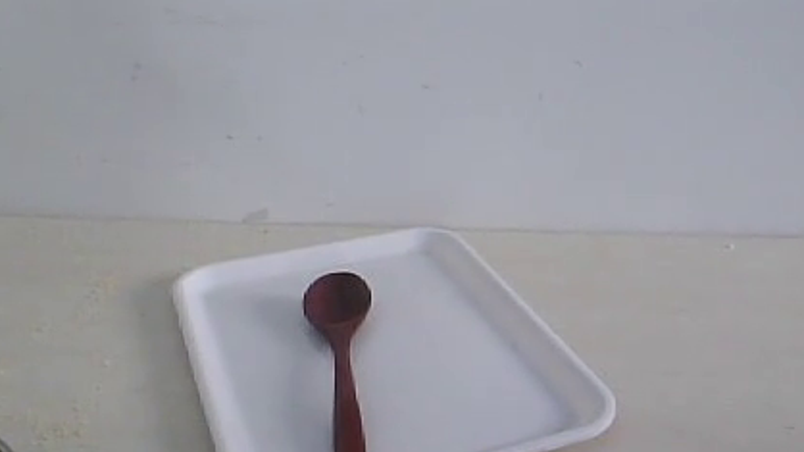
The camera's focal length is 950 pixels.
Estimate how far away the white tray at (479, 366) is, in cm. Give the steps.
Actual span ≈ 19.5 cm
Edges: (203, 404), (539, 319)
Span in the image = √((539 − 203)² + (404 − 319)²) = 347 px
Distance = focal length × actual span ÷ span in the image = 950 × 19.5 ÷ 347 = 53.4 cm
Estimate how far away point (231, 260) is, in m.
0.627
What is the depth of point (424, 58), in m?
0.639
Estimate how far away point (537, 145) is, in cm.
66.3
